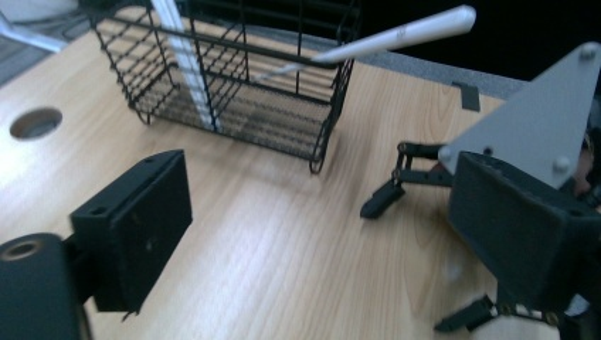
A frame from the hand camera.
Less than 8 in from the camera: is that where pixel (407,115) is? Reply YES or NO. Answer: NO
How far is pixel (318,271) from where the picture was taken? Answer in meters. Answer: I'd say 0.245 m.
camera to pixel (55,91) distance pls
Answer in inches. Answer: Pixel (55,91) sits about 14.2 in away.
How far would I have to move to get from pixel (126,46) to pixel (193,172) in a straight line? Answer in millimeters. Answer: They're about 252 mm apart.
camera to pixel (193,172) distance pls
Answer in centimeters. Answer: Estimated at 29.8 cm.
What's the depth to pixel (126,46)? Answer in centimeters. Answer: That's 42.1 cm.
